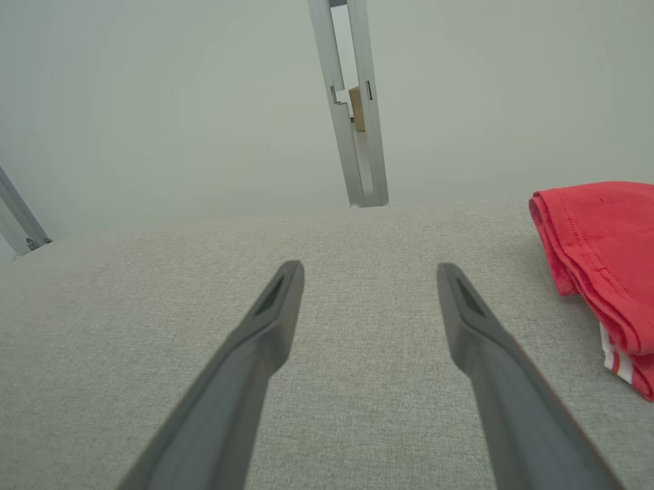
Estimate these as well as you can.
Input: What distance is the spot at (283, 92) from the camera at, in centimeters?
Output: 70.6 cm.
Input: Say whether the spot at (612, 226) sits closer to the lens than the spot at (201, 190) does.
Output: Yes.
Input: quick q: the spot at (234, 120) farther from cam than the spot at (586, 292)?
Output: Yes.
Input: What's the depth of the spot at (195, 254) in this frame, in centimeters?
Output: 43.9 cm.
